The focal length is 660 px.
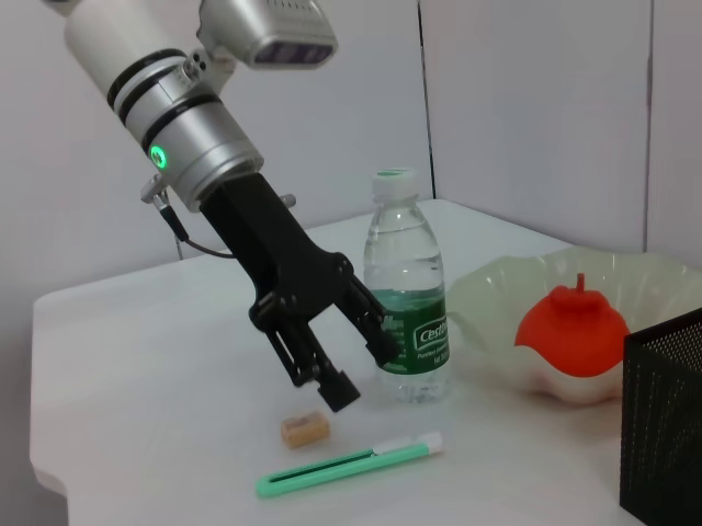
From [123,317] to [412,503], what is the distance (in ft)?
1.499

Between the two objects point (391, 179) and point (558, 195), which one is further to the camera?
point (558, 195)

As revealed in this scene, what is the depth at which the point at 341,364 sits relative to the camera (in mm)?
588

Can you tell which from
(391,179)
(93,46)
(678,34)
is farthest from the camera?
(678,34)

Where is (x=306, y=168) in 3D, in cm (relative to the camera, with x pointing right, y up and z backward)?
(-7.6, 14.1, -96.7)

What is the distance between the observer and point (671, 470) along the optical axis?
343 mm

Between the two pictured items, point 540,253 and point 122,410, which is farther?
point 540,253

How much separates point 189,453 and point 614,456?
0.294 m

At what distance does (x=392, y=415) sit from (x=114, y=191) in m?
0.548

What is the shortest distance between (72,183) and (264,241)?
1.827ft

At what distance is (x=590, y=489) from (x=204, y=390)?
321mm

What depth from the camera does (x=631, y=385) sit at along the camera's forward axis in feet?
1.165

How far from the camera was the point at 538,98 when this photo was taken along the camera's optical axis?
79.8 centimetres

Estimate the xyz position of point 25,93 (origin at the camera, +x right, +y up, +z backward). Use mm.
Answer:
(-398, 205, -803)

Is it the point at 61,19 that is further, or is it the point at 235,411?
the point at 61,19

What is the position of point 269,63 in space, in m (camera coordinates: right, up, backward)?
(-0.051, 0.117, -0.385)

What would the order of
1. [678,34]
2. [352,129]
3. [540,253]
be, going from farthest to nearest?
[352,129] → [540,253] → [678,34]

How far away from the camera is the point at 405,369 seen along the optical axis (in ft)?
1.629

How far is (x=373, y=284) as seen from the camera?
0.488m

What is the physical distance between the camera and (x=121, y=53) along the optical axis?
15.62 inches

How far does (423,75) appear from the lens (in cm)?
99.3

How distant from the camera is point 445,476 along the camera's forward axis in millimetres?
432

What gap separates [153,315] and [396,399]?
350 millimetres
